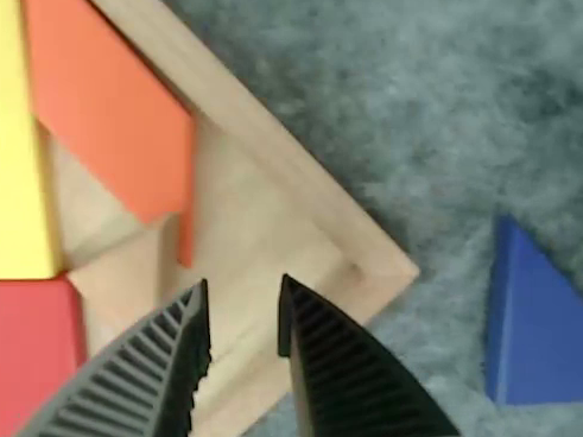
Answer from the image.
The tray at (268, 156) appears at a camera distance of 12 cm.
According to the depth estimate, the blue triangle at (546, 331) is 13 cm from the camera.
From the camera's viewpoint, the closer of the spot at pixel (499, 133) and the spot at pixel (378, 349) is the spot at pixel (378, 349).
